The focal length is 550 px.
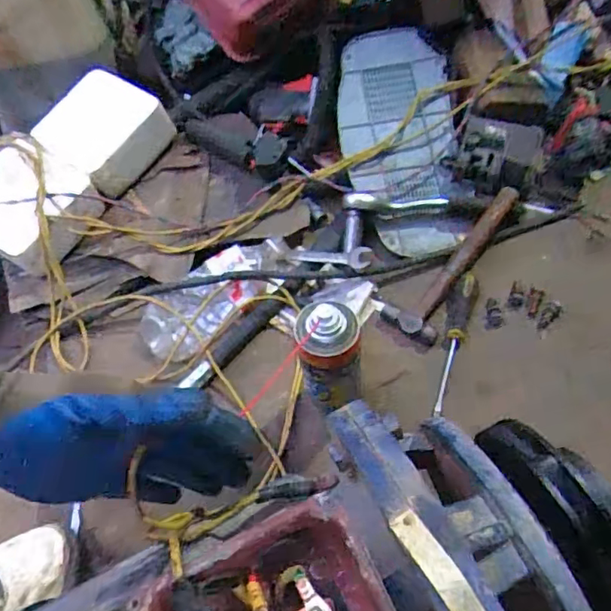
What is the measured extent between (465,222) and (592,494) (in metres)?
0.454

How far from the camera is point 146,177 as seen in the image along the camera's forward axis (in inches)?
32.46

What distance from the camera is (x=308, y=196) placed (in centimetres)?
76.9

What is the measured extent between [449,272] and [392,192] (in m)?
0.151

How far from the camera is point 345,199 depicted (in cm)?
72.6

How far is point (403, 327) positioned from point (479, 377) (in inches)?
4.15

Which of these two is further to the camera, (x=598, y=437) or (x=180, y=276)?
(x=180, y=276)

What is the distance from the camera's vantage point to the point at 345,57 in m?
0.799

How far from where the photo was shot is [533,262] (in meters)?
0.713

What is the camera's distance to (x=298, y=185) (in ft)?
2.507

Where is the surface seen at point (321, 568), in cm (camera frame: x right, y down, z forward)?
(0.9, 14.9, 31.3)

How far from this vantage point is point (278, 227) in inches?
30.33

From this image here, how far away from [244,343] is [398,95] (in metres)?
0.414

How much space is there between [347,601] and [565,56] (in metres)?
0.759

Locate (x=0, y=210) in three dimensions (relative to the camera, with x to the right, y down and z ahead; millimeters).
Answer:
(-414, -129, 749)

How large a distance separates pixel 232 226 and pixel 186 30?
1.079ft

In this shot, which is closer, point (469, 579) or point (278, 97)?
point (469, 579)

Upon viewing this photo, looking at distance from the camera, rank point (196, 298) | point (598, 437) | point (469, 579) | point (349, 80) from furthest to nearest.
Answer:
1. point (349, 80)
2. point (196, 298)
3. point (598, 437)
4. point (469, 579)

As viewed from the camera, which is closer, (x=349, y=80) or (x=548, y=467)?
(x=548, y=467)

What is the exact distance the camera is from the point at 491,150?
2.422 ft

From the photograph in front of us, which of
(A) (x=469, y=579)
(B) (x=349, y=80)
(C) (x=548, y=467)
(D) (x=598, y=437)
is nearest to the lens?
(A) (x=469, y=579)

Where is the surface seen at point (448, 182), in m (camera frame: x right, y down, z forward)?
(0.197, -0.170, 0.763)

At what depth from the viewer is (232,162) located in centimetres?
80.1
